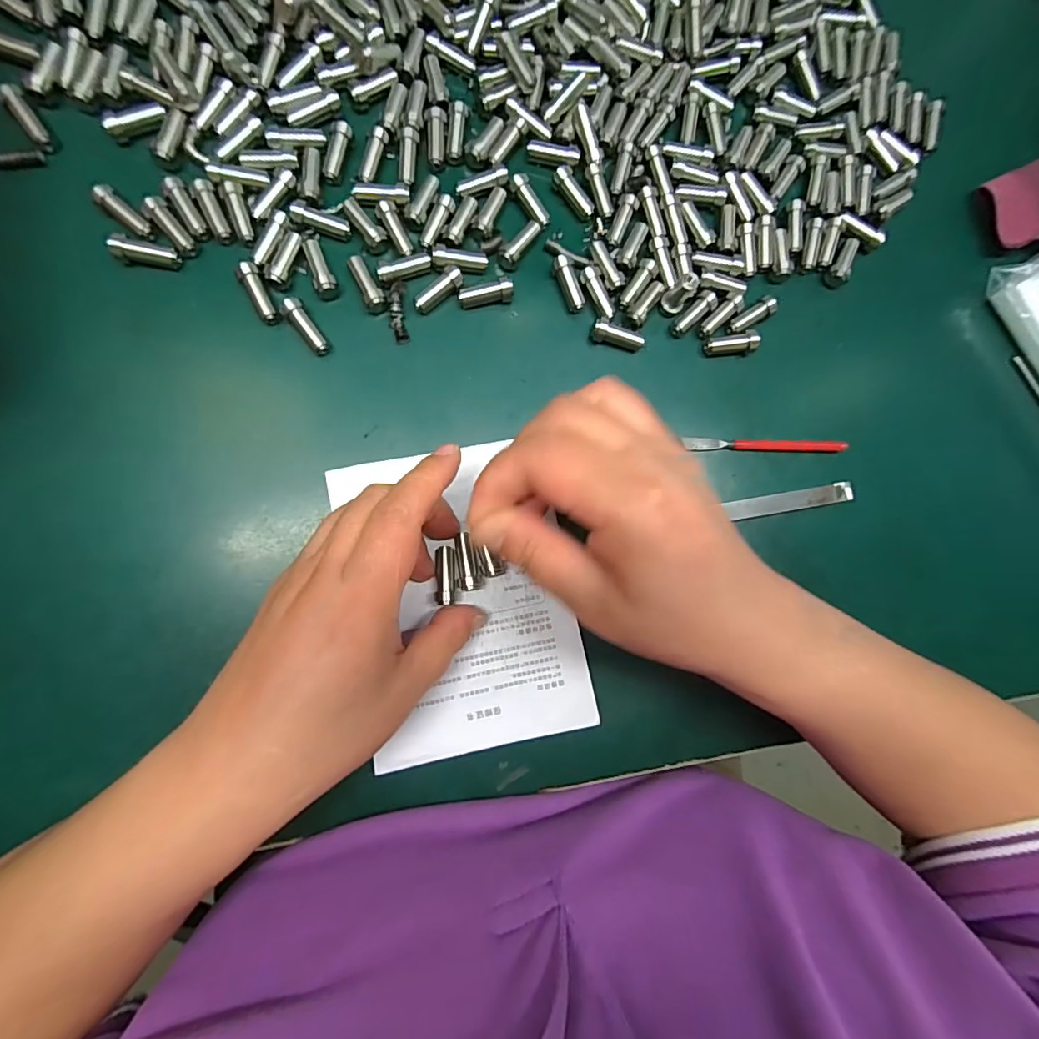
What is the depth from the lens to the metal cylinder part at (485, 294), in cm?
25.2
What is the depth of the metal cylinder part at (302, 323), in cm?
24.0
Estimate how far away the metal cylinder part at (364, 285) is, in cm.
24.5
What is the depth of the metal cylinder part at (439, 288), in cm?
24.8
